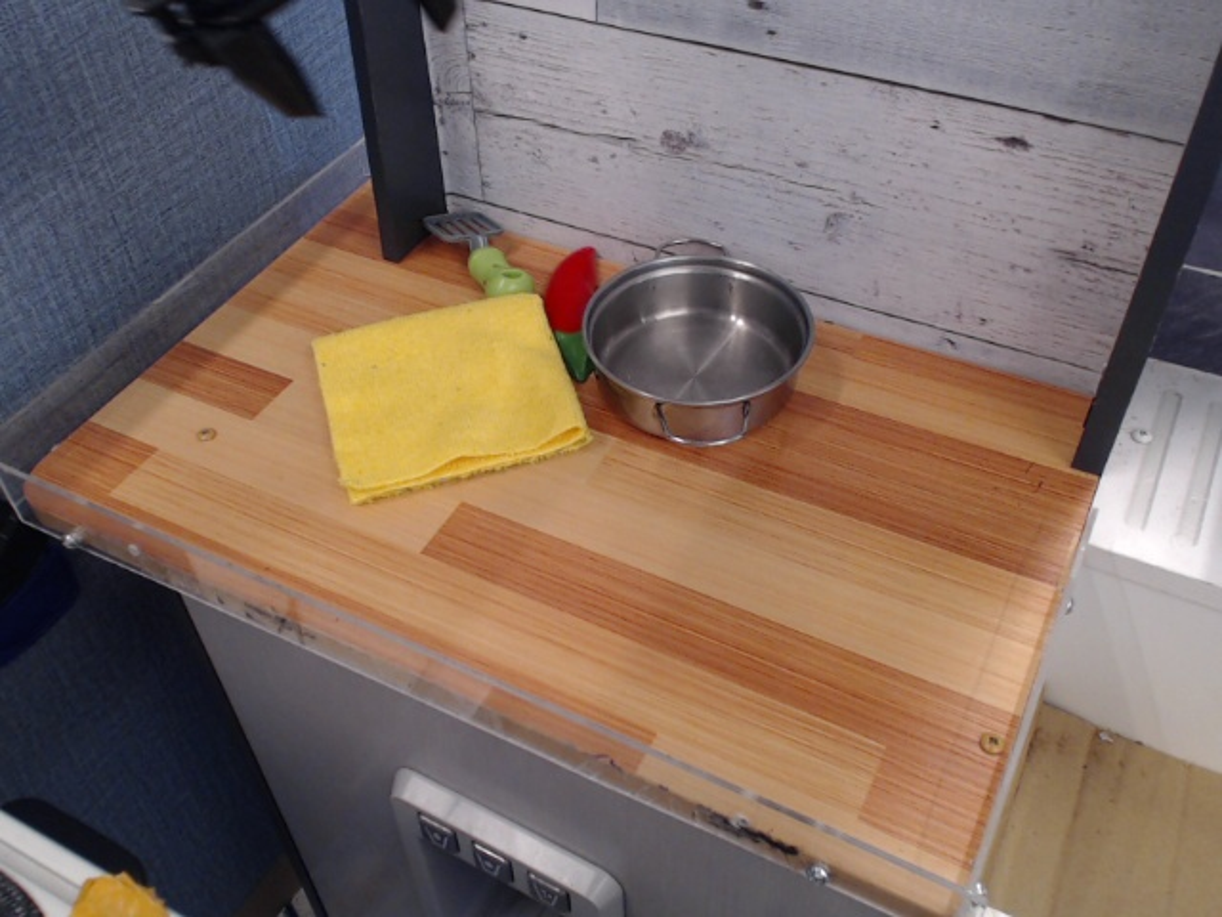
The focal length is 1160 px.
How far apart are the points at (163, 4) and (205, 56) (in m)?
0.026
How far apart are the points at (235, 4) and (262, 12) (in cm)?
0.8
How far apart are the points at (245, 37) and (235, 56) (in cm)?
0.7
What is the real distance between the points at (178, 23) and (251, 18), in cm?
2.1
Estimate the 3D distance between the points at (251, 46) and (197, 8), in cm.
1.8
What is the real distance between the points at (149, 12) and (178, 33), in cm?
1.5
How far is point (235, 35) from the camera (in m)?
0.344
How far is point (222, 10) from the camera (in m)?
0.344
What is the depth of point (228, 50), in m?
0.346
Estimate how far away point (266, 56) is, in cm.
35.6
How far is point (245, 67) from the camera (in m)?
0.355
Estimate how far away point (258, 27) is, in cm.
35.0
